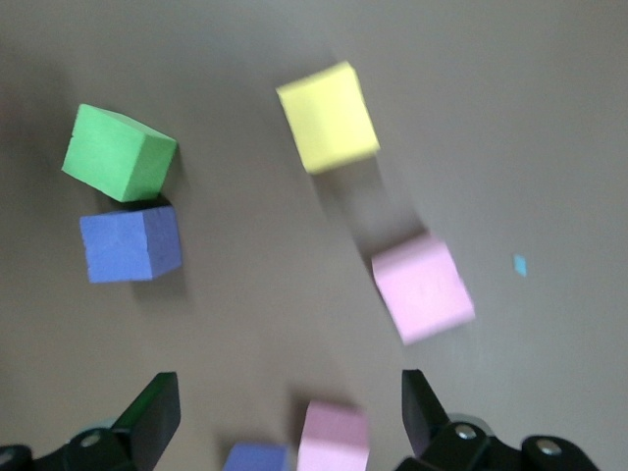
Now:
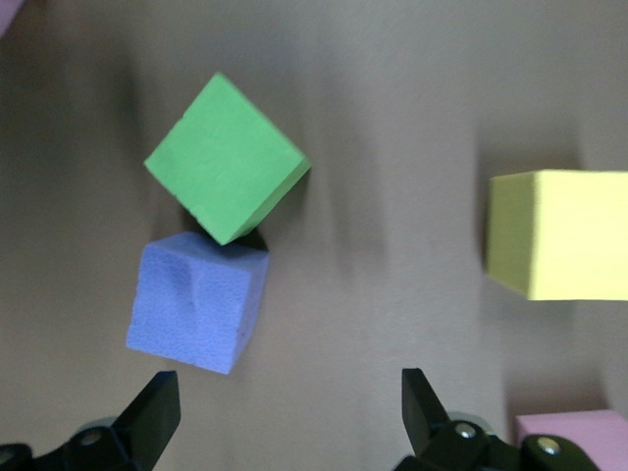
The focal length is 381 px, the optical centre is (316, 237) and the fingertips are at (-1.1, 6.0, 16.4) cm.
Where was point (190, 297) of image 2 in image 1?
[115, 239]
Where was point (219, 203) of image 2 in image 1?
[109, 178]
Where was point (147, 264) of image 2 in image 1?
[85, 228]
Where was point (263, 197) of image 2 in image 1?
[132, 165]
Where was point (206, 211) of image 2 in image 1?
[105, 185]
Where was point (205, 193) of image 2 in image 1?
[100, 175]
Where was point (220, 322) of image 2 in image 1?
[135, 248]
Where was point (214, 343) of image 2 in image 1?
[137, 262]
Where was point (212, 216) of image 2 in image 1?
[109, 187]
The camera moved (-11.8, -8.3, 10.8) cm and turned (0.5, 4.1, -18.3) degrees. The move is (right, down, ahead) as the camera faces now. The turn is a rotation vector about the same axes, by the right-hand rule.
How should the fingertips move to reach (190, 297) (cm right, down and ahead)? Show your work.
In image 1: (115, 239)
Lens distortion: small
Without the rotation = (115, 239) rotated by (-0.5, -4.1, 18.3) degrees = (89, 172)
Disparity in y = 172 − 297 = -125 px
Pixels from centre = 172 − 237 = -65 px
Depth = (focal length × move down − pixels from centre × move ahead) / disparity = (381 × (-8.3) − (-65) × 10.8) / (-125) = (-3162.3 − (-702)) / (-125) = -2460.3 / (-125) = 19.7 cm
Right of the camera = (x − centre x) × depth / focal length = (190 − 316) × 19.7 / 381 = -6.5 cm
Down from the camera = (y − centre y) × depth / focal length = (297 − 237) × 19.7 / 381 = 3.1 cm
Offset = (right, down, depth) − fingertips = (-6.5, 3.1, 19.7) − (-1.1, 6.0, 16.4) = (-5.4, -2.9, 3.3) cm
Would closing now pinch that exact spot? no
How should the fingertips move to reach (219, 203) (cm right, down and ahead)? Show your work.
In image 1: (109, 178)
Lens distortion: small
Without the rotation = (109, 178) rotated by (-0.5, -4.1, 18.3) degrees = (103, 110)
Disparity in x = 103 − 219 = -116 px
Pixels from centre = 103 − 316 = -213 px
Depth = (focal length × move right − pixels from centre × move ahead) / disparity = (381 × (-11.8) − (-213) × 10.8) / (-116) = (-4495.8 − (-2300.4)) / (-116) = -2195.4 / (-116) = 18.9 cm
Right of the camera = (x − centre x) × depth / focal length = (219 − 316) × 18.9 / 381 = -4.8 cm
Down from the camera = (y − centre y) × depth / focal length = (203 − 237) × 18.9 / 381 = -1.7 cm
Offset = (right, down, depth) − fingertips = (-4.8, -1.7, 18.9) − (-1.1, 6.0, 16.4) = (-3.7, -7.7, 2.5) cm
Would closing now pinch that exact spot? no
